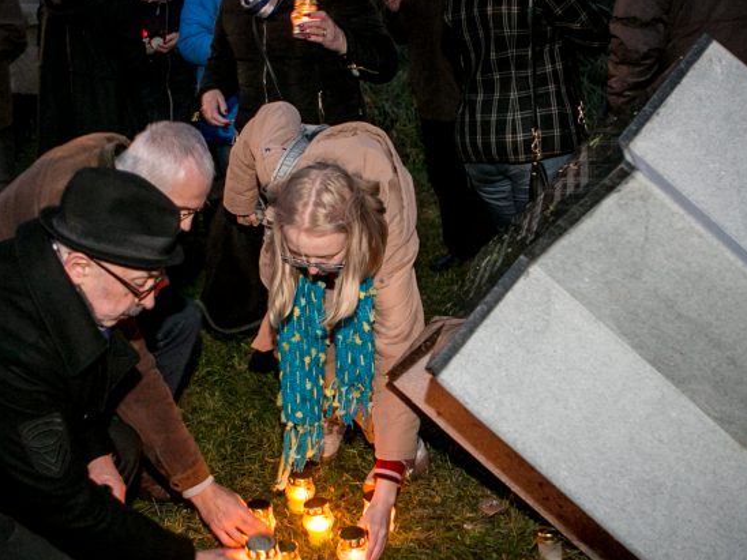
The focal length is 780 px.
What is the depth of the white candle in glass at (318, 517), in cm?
319.7
